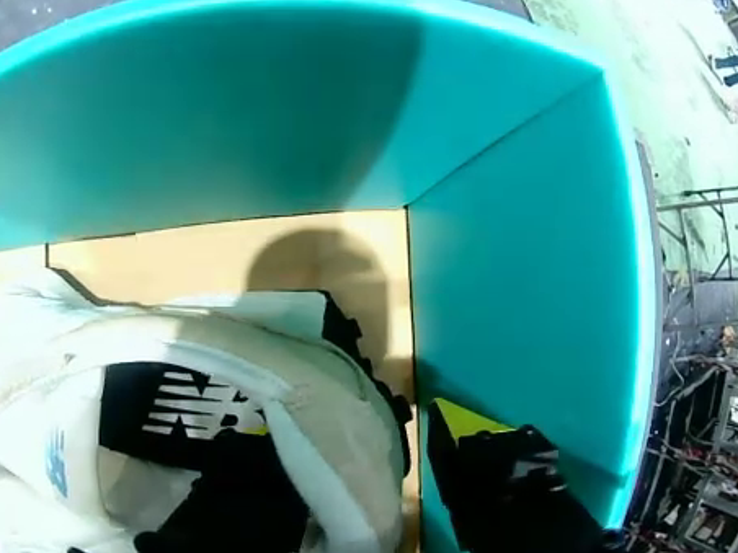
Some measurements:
From the lens, the point at x=203, y=245 is about 15.8 cm away.
The direct distance between the point at x=226, y=154 and the point at x=203, y=245 works out to 8.4 cm.
Going straight from the point at x=560, y=338 to the point at x=644, y=93 covers 234.1 cm.
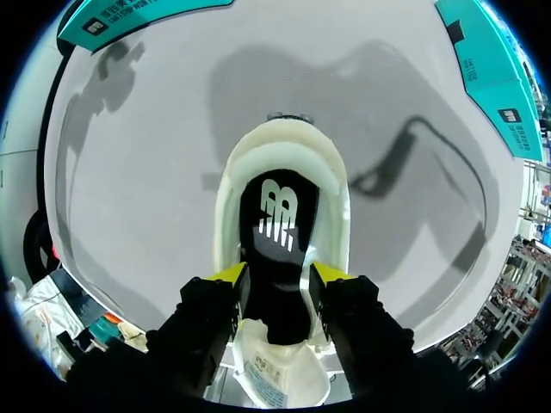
From the lens, the point at x=248, y=126 is about 16.9 cm away.
The direct distance between the point at x=182, y=82 and the point at x=183, y=151 works out to 8.7 cm.
Going straight from the point at x=368, y=72 to the point at x=373, y=253 covers 21.4 cm.
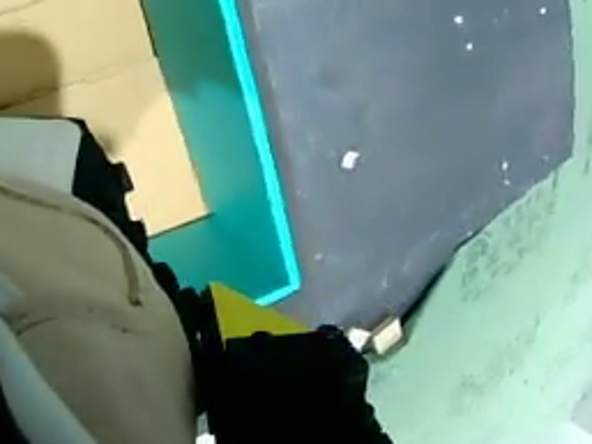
From the lens, the point at x=348, y=129 is about 145.8 cm away.
The direct distance between the point at x=431, y=332 and the point at x=180, y=196 works out to 186.6 cm.
Going straight from the point at x=339, y=265 to the point at x=348, y=129 covers 45.9 cm.
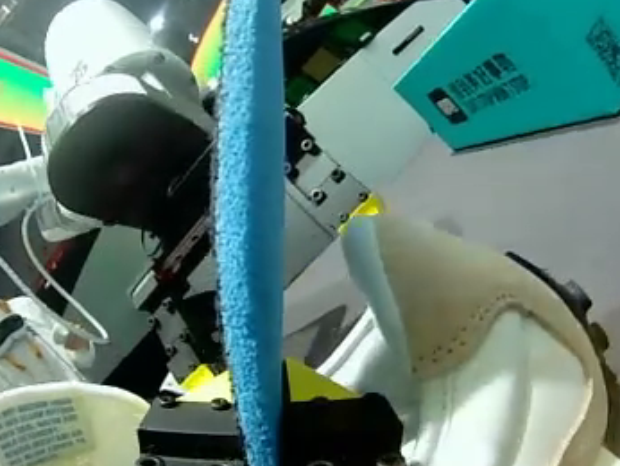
From the lens, the point at x=158, y=70 is about 21.3 cm away.
The direct distance between the point at x=491, y=169 and the point at x=334, y=117 works out to 222.2 cm.
Going straight from the point at x=418, y=36 to the point at x=158, y=70 covers 274.8 cm.
